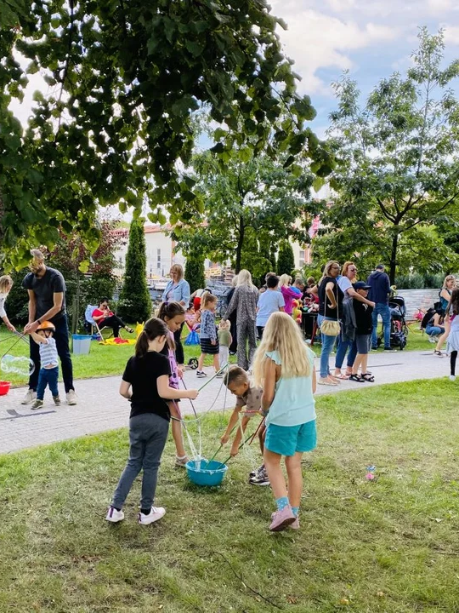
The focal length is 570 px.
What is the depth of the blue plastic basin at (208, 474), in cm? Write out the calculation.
Opposite edges: (185, 468), (227, 468)
Physical size ≈ 36.3 cm
Size in pixels = 227 - 185 = 42 px
Depth = focal length × physical size / size in pixels = 570 × 36.3 / 42 = 492.6 cm
